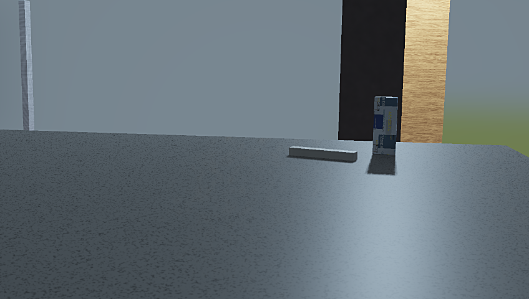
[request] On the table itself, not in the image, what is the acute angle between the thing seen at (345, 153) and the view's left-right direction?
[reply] Around 27°.
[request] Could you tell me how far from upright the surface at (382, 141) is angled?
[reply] Around 0°.
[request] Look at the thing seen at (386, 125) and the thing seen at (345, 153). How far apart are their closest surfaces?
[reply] Around 0.05 metres.
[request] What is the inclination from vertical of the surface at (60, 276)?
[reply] Around 90°.
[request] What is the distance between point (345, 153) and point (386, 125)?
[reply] Around 0.08 metres.
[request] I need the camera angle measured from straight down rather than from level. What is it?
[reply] Around 82°.
